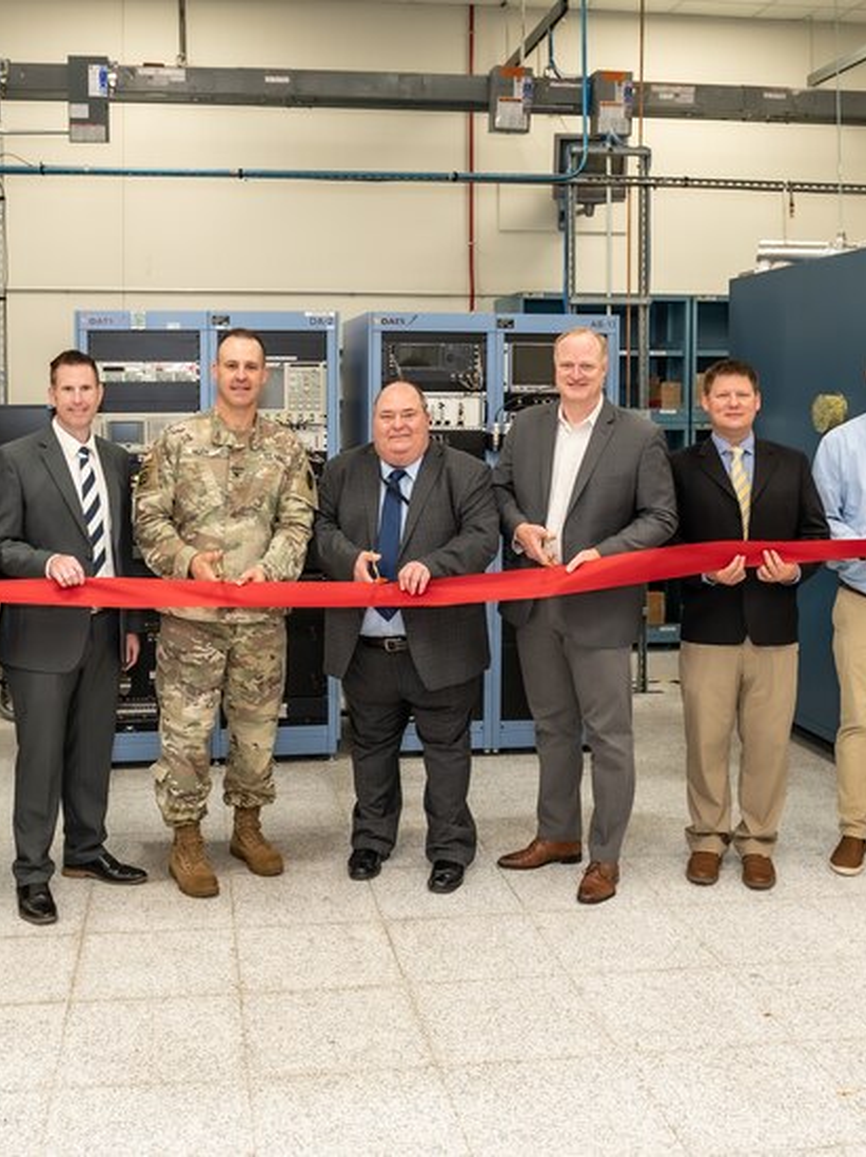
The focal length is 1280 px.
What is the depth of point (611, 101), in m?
7.055
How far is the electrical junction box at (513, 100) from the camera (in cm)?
756.2
